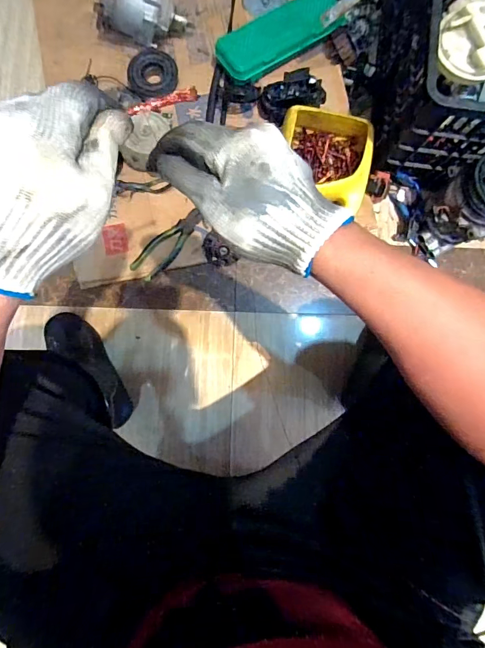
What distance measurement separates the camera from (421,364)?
10.45 inches

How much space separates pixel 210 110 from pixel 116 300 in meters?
0.453

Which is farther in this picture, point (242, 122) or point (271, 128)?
point (242, 122)

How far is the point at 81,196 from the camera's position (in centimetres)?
21.8

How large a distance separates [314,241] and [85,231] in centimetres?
14.1

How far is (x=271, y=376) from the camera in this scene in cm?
80.1

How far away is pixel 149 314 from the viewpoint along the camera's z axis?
0.800 m

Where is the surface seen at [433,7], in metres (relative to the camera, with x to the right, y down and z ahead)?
(0.281, -0.464, 0.547)

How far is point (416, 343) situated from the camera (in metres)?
0.262

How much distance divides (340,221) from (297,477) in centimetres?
30.7

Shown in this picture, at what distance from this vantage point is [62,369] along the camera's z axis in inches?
22.86

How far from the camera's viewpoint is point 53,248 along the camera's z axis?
222mm

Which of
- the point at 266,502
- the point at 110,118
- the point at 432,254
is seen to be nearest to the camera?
the point at 110,118

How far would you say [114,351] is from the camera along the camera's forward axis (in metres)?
0.791

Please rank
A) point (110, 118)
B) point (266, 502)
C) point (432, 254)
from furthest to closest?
point (432, 254) → point (266, 502) → point (110, 118)

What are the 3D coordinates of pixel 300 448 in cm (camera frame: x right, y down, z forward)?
(6.7, 14.1, 46.2)

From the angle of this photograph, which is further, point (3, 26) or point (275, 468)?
point (3, 26)

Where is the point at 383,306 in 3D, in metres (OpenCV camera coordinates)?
(0.092, -0.012, 0.256)

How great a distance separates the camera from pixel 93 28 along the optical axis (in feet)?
2.738

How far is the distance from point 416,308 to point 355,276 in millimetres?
43

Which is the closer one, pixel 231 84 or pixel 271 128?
pixel 271 128

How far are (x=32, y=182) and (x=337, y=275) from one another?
0.187 m

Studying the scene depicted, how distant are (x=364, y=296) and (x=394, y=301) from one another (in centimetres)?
1.9
